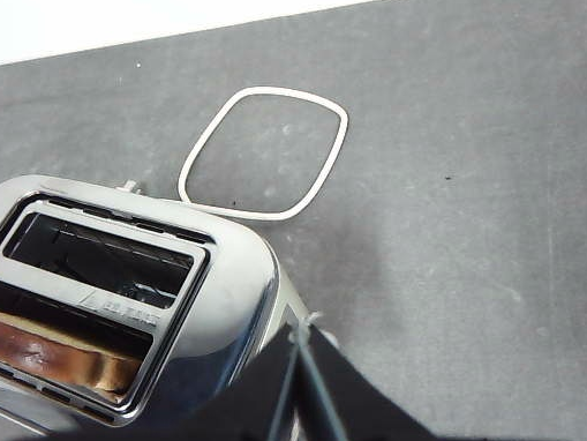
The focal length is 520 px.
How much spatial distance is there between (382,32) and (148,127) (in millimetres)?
311

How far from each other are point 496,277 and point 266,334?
0.828 feet

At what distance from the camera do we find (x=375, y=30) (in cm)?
64.8

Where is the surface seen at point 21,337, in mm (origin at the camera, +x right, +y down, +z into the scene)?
(-145, 63, 282)

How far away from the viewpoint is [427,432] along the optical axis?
0.09 metres

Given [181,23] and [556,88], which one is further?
[181,23]

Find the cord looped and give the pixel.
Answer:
(264,154)

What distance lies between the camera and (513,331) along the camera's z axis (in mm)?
431

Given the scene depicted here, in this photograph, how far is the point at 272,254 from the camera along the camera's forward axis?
32.3 centimetres

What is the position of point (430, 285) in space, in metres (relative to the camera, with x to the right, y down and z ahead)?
(0.125, 0.059, 0.468)

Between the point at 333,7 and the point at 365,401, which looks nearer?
the point at 365,401

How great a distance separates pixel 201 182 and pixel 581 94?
1.359ft

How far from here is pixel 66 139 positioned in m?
0.67

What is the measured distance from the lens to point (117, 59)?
28.75 inches

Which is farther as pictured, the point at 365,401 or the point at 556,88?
the point at 556,88

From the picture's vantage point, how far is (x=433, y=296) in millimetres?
463

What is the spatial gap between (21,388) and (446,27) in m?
0.57

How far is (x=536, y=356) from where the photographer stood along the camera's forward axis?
41.8 cm
